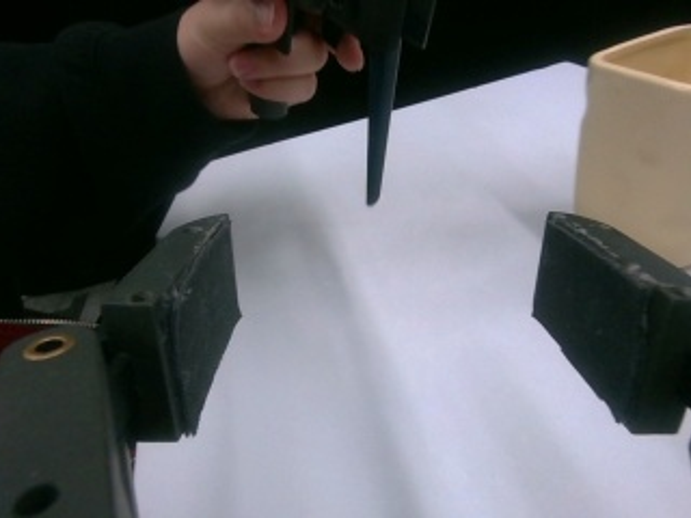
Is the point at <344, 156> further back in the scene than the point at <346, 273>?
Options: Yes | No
Yes
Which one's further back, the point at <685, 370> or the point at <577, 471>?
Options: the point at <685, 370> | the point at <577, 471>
the point at <577, 471>
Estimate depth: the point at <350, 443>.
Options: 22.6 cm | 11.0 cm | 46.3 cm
22.6 cm
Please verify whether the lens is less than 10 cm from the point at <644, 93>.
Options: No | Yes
No
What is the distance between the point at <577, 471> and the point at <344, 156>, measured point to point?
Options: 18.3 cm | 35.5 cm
35.5 cm
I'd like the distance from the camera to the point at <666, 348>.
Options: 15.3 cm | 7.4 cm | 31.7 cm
7.4 cm
